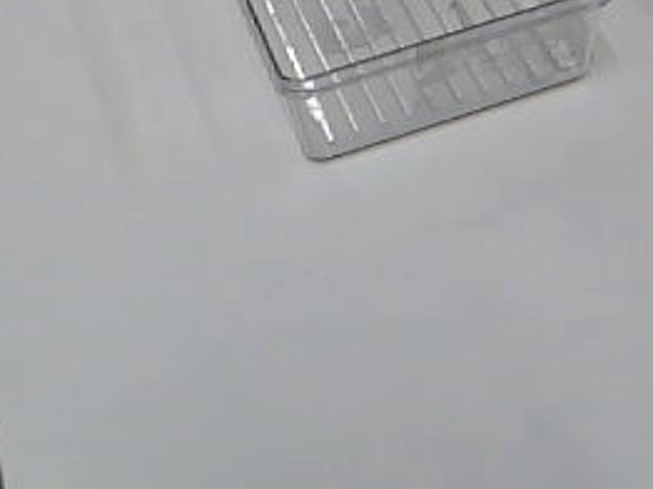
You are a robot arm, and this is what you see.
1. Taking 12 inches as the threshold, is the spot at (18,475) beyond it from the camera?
Yes
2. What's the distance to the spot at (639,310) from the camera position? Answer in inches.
Close to 16.5 inches.
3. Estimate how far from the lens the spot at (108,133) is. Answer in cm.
I'd say 49.9 centimetres.
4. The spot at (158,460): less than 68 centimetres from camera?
Yes
